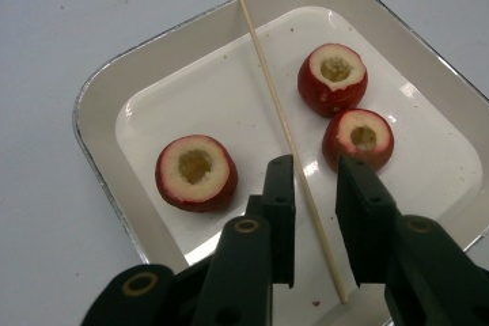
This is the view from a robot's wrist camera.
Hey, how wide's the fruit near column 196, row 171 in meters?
0.030 m or so.
